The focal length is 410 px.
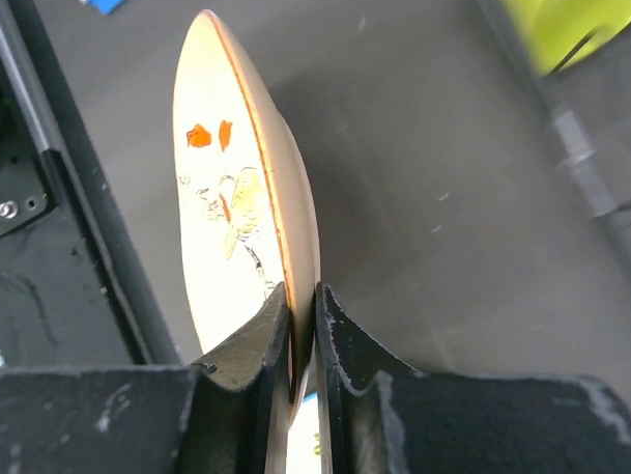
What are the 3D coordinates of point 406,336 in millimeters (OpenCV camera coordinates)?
(61, 67, 273)

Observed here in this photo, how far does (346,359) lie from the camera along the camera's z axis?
8.1cm

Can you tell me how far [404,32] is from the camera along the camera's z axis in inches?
10.61

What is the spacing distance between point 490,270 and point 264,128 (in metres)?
0.195

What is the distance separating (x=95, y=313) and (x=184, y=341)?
80 millimetres

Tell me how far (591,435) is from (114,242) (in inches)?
13.67

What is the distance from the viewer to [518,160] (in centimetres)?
25.6

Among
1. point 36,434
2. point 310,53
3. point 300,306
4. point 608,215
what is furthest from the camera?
point 310,53

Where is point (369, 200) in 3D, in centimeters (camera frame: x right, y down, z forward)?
(3.7, -2.5, 27.7)

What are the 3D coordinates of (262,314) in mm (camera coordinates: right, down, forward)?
(-14, 21, 110)

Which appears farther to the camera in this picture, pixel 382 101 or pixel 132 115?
pixel 132 115

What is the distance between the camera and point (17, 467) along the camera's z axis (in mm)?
30

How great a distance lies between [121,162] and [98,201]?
1.56 inches

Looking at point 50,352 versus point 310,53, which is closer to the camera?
point 310,53

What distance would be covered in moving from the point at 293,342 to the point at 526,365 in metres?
0.205

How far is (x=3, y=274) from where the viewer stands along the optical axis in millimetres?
338

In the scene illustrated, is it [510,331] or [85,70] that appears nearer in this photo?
[510,331]

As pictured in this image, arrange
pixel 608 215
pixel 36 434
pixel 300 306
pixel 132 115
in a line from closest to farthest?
pixel 36 434 → pixel 300 306 → pixel 608 215 → pixel 132 115

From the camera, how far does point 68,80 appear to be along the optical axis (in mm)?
327

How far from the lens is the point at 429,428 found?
0.104 ft

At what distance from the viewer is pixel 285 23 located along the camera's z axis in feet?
0.942

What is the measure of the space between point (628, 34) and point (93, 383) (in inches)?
12.59

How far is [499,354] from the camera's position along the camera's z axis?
260 millimetres
